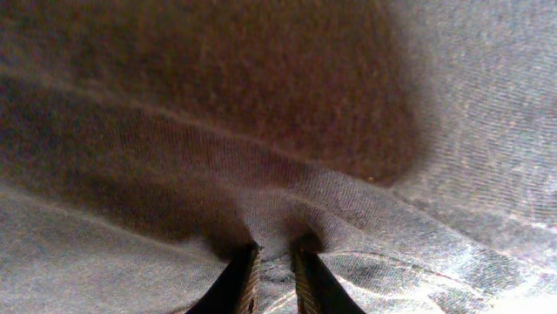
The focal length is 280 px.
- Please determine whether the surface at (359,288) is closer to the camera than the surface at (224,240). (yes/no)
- No
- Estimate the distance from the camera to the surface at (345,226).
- 8.3 centimetres
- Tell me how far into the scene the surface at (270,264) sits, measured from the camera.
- 9.3 centimetres
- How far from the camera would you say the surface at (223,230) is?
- 8.1 centimetres
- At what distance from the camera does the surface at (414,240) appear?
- 8.8 centimetres
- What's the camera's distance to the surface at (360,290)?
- 10.6 centimetres
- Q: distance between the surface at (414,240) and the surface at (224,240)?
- 5.9 centimetres
